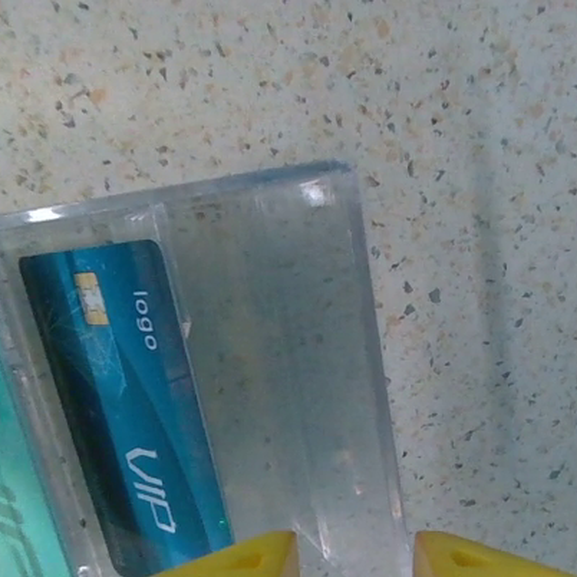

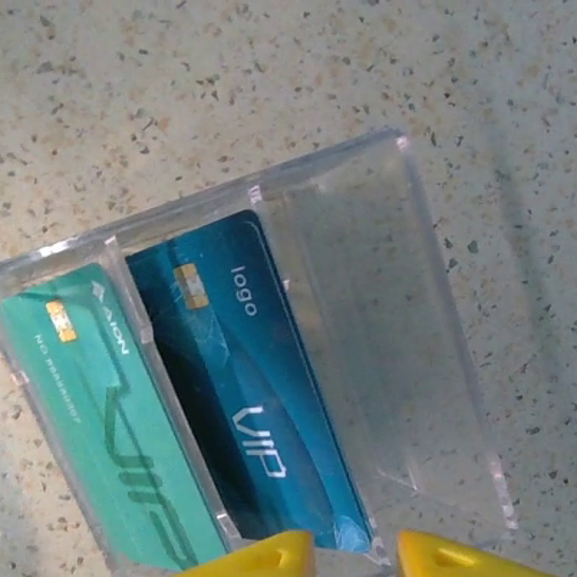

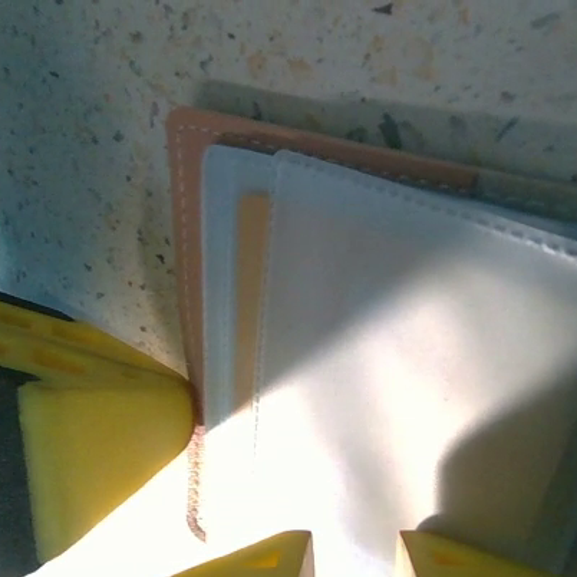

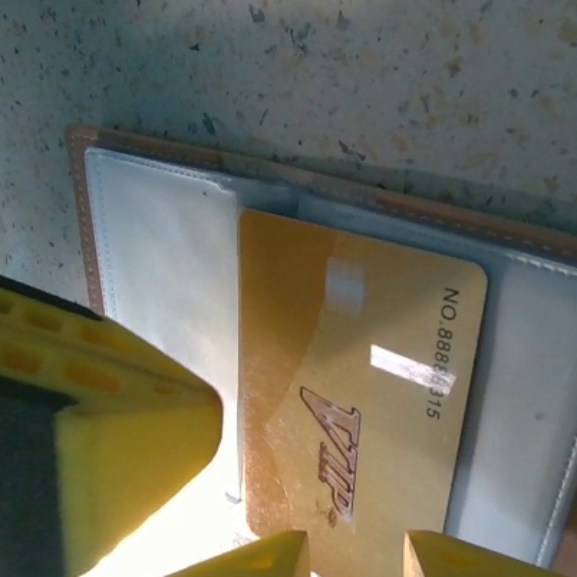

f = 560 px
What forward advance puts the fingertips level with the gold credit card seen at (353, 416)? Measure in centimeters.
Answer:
2.8 cm
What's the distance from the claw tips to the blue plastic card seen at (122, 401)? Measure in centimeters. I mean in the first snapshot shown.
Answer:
5.8 cm
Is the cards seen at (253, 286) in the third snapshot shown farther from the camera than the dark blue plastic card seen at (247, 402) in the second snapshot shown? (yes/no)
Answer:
no
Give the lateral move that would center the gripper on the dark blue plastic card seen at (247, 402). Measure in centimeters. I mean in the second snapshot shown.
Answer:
2.7 cm left
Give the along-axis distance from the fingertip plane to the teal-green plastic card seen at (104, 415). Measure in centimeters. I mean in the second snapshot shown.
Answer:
5.8 cm
